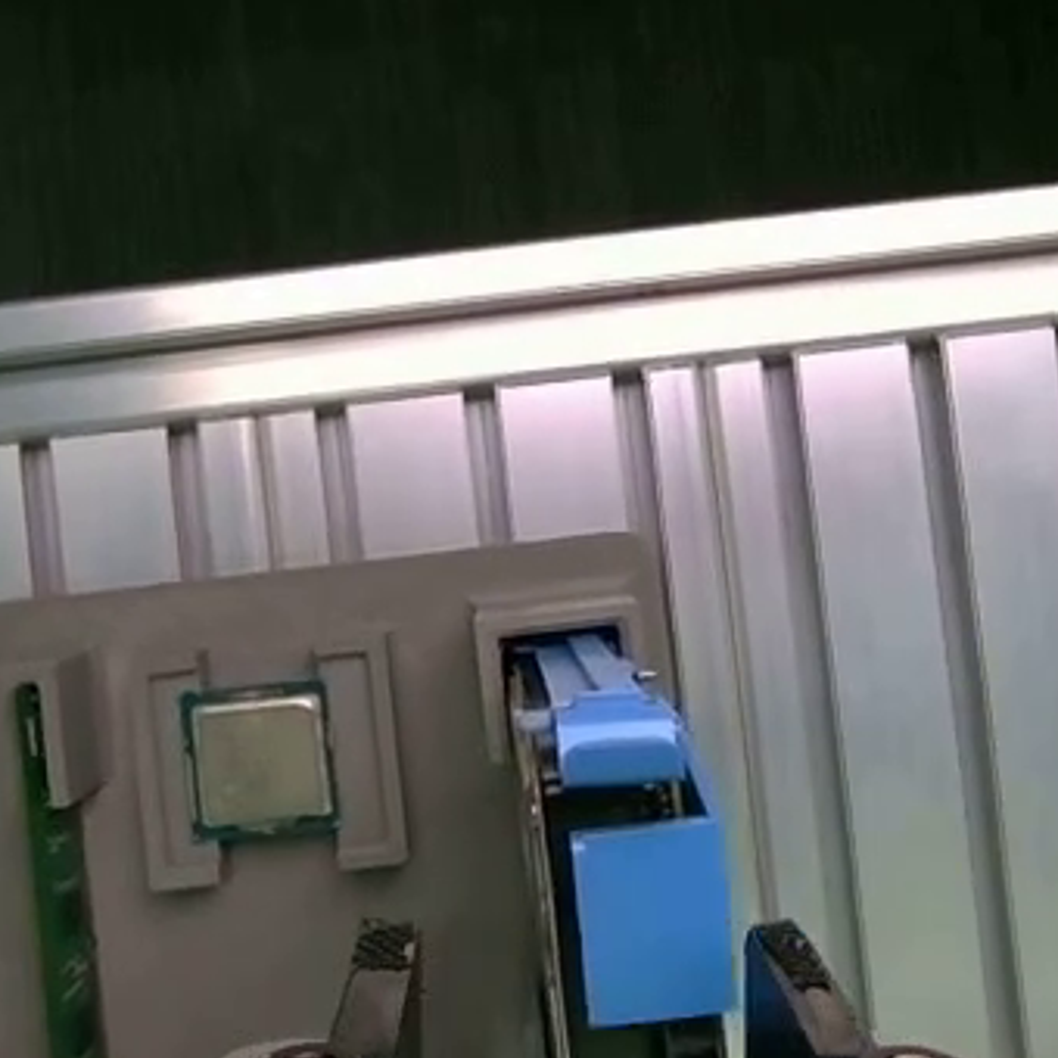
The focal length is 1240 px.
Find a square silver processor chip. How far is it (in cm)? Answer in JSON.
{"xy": [262, 763], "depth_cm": 30.3}
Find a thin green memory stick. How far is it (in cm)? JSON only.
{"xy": [63, 916], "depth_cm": 29.9}
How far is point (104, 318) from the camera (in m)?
0.325
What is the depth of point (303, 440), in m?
0.326
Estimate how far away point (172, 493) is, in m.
0.325
